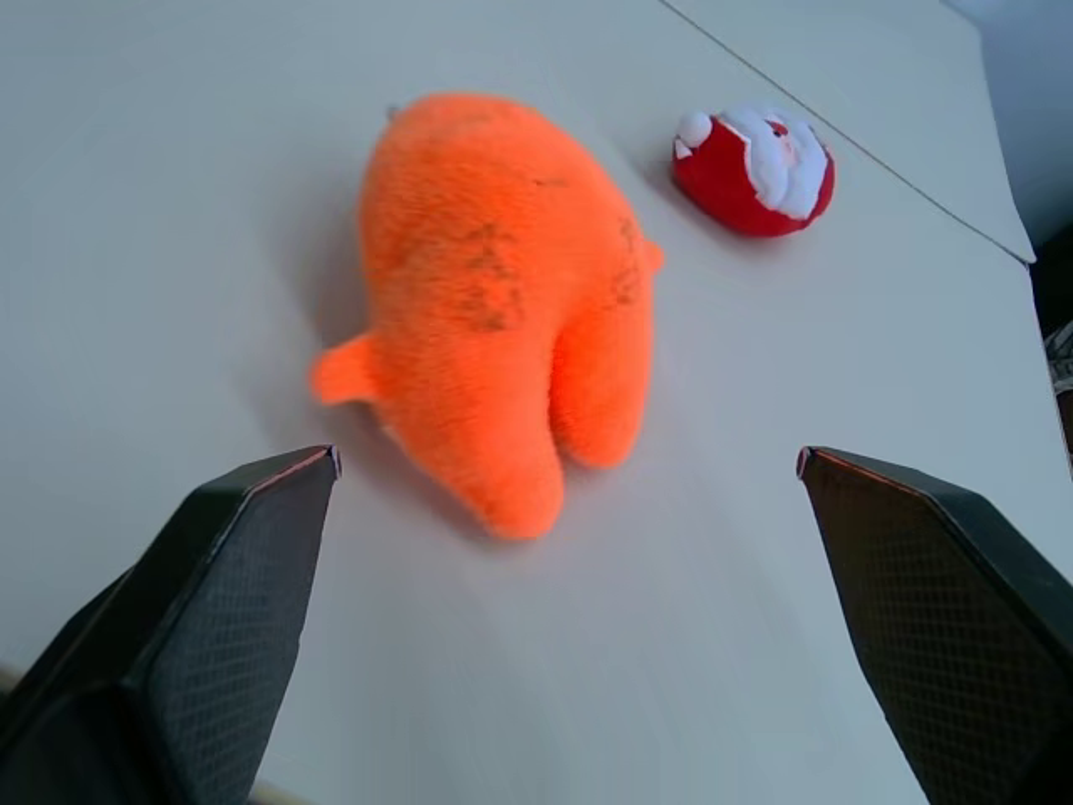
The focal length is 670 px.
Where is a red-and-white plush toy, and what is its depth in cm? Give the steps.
Position in the image: (755, 168)
Opposite edges: (672, 165), (834, 178)
Span in the image = √((834 - 672)² + (178 - 165)²) = 163 px
Real span ≈ 6.9 cm
Depth = focal length × real span / span in the image = 670 × 6.9 / 163 = 28.4 cm
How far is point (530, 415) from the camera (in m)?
0.160
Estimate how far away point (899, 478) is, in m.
0.079
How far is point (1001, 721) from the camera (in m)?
0.061
